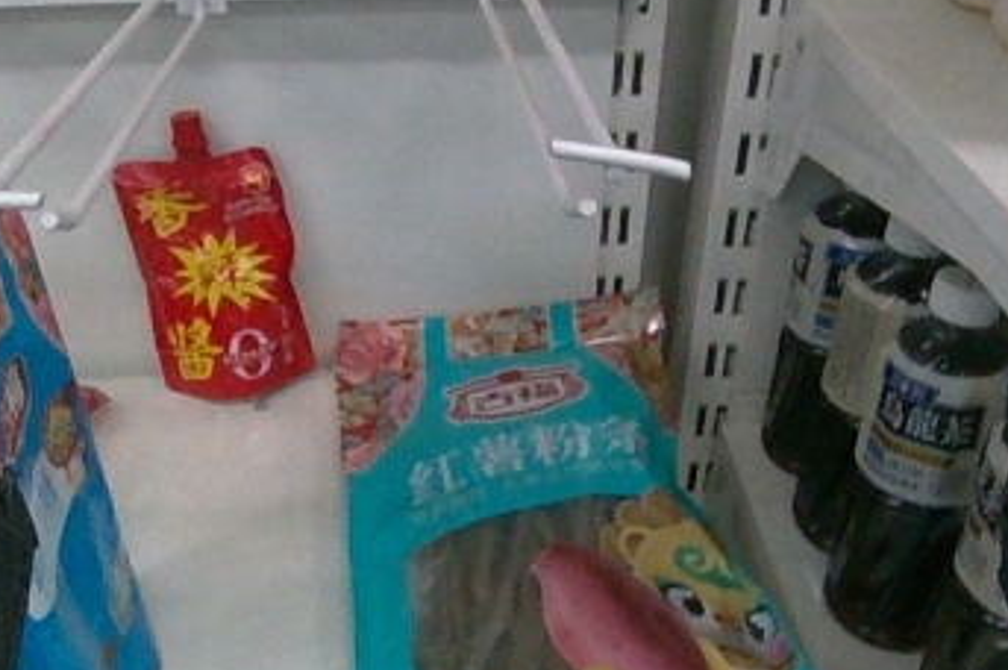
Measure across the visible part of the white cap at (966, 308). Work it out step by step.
Real span ≈ 3.2 cm
Edges: (934, 276), (986, 328)
Span in pixels = sqrt((986 - 934)^2 + (328 - 276)^2) = 74 px
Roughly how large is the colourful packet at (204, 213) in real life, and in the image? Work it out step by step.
Real span ≈ 17.5 cm
Edges: (179, 112), (251, 394)
Span in pixels = sqrt((251 - 179)^2 + (394 - 112)^2) = 291 px
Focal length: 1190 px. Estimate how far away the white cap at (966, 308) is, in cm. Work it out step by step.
Depth = focal length * real span / span in pixels = 1190 * 3.2 / 74 = 51.5 cm
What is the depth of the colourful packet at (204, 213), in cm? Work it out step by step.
Depth = focal length * real span / span in pixels = 1190 * 17.5 / 291 = 71.6 cm
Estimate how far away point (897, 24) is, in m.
0.583
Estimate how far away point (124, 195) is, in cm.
68.2
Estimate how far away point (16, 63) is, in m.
0.642
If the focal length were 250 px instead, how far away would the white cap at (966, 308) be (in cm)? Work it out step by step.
Depth = focal length * real span / span in pixels = 250 * 3.2 / 74 = 10.8 cm
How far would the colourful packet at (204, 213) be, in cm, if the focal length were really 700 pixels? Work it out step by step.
Depth = focal length * real span / span in pixels = 700 * 17.5 / 291 = 42.1 cm
